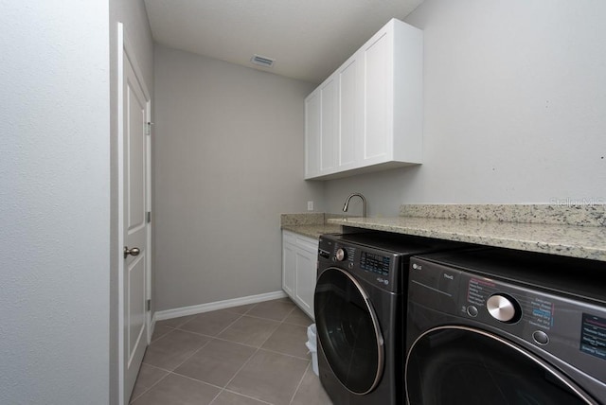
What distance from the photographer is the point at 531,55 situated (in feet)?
3.92

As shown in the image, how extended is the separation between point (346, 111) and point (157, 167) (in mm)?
1808

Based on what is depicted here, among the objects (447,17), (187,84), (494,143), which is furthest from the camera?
(187,84)

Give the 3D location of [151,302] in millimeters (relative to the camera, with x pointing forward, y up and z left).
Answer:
(2027, -846, 1279)

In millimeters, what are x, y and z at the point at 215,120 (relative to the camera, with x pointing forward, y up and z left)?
(2467, 844, 903)

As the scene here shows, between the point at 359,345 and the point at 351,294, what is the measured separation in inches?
8.7

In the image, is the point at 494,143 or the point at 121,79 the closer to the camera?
the point at 121,79

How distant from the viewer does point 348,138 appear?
80.7 inches

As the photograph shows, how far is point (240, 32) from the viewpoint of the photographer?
206 cm

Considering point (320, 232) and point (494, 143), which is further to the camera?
point (320, 232)

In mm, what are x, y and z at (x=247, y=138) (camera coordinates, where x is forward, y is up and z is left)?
(2611, 697, 604)

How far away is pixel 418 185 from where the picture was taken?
1795 millimetres

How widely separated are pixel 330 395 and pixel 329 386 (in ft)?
0.16

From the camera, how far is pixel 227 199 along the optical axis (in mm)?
2545

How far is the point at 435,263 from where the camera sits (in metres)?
0.79

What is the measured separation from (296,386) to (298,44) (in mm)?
2681

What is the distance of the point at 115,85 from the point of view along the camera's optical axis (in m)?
1.04

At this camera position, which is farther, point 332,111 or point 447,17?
point 332,111

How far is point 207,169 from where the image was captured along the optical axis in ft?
8.05

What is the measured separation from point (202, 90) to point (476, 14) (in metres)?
2.28

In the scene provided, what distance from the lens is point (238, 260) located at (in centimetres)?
259

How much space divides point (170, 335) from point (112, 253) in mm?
1388

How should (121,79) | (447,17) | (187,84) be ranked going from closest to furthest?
(121,79)
(447,17)
(187,84)
